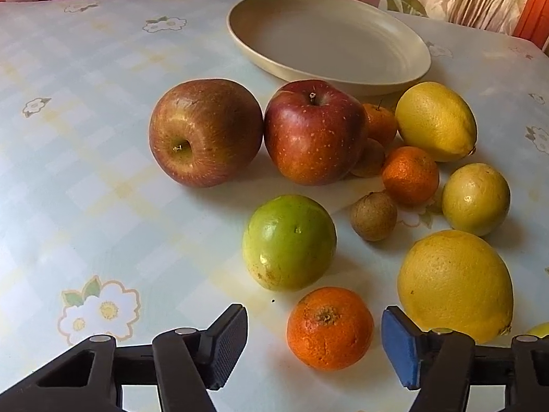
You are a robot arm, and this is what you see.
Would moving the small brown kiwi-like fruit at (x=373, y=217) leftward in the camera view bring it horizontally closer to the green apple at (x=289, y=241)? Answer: yes
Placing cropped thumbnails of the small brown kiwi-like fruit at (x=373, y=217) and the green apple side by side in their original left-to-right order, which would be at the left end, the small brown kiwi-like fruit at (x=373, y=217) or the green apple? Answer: the green apple
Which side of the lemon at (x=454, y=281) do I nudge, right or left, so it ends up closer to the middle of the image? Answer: right
